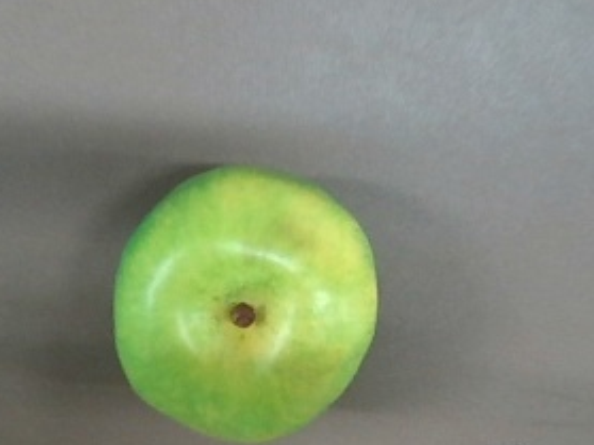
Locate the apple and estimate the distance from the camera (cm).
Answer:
[243, 303], 22.3 cm

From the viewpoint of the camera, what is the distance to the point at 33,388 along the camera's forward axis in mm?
293

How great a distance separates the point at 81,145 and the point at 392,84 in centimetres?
10.8

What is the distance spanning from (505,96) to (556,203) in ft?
0.133

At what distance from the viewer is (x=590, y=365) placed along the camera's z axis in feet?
0.952

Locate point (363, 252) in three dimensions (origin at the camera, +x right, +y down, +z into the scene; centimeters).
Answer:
(1.9, 0.8, 23.8)

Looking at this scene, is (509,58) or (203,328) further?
(509,58)

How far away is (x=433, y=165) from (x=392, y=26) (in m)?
0.049

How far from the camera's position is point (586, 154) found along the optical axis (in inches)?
10.98

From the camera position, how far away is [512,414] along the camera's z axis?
29.3cm

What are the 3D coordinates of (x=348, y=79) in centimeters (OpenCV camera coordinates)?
(1.7, -4.8, 27.6)

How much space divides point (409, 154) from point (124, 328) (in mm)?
112

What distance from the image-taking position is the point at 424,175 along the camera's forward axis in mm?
281

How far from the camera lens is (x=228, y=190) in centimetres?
22.7

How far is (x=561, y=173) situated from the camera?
0.919 ft

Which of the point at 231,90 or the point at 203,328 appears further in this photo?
the point at 231,90

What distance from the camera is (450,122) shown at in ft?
0.911

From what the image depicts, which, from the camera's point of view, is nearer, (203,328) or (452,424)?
(203,328)
